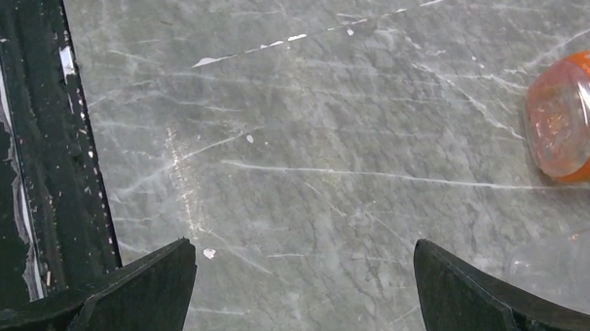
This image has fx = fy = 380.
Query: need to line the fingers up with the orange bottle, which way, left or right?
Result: right
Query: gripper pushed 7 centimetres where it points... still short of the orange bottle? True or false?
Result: true
